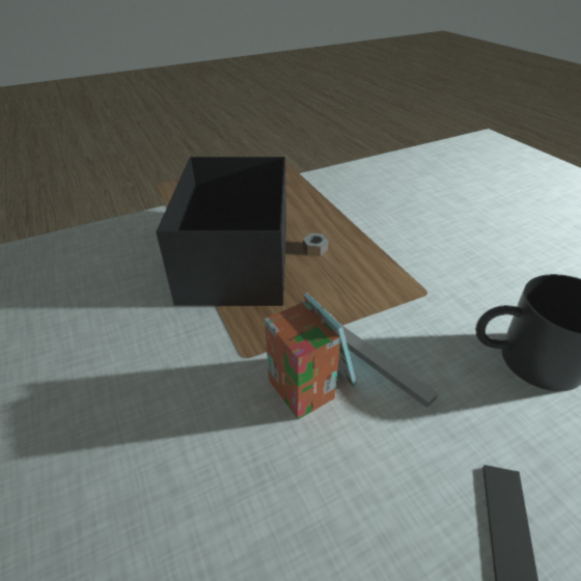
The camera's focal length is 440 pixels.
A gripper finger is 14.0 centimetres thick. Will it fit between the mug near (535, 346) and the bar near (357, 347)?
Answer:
Nope
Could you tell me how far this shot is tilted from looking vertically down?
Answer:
About 49°
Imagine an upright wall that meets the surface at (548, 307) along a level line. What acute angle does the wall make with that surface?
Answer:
About 2°
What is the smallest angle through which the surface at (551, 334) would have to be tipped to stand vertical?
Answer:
About 1°
